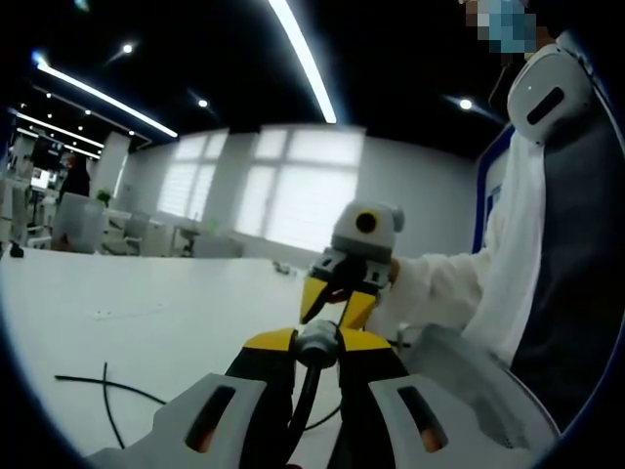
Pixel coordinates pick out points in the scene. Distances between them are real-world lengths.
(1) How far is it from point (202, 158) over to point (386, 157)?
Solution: Close to 9.7 feet.
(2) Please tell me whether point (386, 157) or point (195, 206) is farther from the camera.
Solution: Point (195, 206), it's more distant.
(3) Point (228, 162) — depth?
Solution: It's 9.6 feet away.
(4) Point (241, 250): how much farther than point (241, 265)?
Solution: Roughly 3.9 feet farther from the camera.
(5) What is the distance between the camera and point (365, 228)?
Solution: 0.8 feet from the camera.
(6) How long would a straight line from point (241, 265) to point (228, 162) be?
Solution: The distance is about 6.9 feet.
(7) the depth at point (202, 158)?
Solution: About 10.0 feet from the camera.
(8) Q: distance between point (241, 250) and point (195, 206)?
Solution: Straight line: 3.9 feet.
